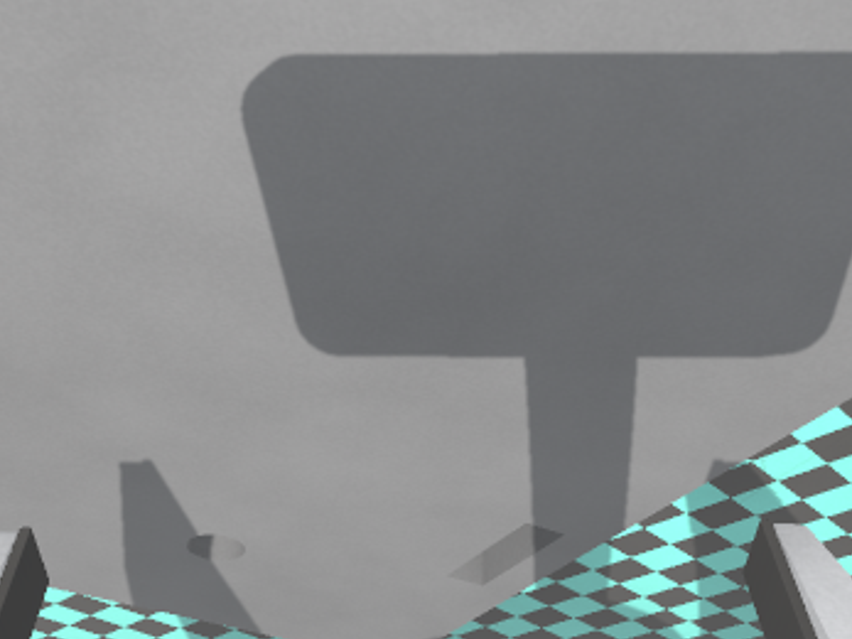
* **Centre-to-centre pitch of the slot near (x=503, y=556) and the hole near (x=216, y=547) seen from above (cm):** 5.9 cm
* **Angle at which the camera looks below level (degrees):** 38°
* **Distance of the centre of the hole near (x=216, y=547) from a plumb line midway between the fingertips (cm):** 7.7 cm
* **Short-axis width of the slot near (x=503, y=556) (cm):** 0.9 cm
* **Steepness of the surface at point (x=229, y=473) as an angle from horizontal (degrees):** 0°
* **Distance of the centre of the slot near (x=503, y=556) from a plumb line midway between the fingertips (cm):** 7.1 cm
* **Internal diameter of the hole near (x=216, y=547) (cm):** 1.2 cm
